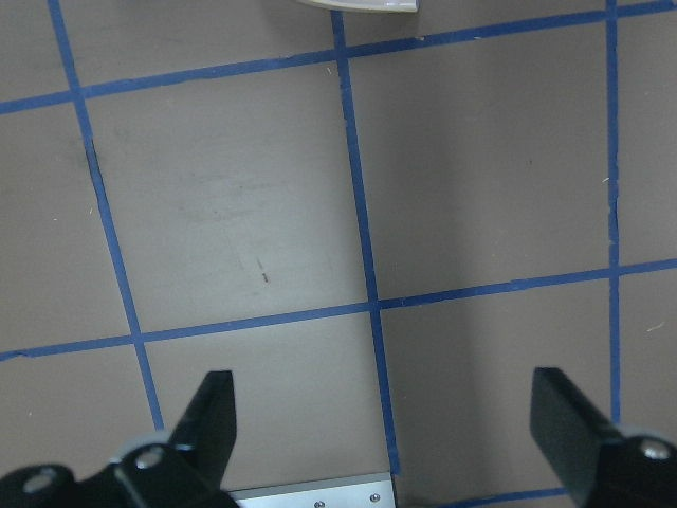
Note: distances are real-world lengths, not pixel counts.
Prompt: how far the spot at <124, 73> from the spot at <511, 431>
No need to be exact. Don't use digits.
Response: five hundred eighteen millimetres

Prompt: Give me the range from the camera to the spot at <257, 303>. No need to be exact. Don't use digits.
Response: four hundred eighty-eight millimetres

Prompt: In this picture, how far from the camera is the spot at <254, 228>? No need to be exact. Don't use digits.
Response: four hundred seventy millimetres

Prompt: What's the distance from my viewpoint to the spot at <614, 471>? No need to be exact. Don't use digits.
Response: ninety-six millimetres

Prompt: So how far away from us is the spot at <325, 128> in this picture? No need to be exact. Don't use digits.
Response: four hundred forty-nine millimetres

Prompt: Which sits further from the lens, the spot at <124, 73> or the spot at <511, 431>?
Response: the spot at <511, 431>

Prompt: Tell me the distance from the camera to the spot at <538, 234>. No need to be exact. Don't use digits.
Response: four hundred seventy-five millimetres

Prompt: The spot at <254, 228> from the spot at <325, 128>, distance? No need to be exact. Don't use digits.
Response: one hundred fourteen millimetres

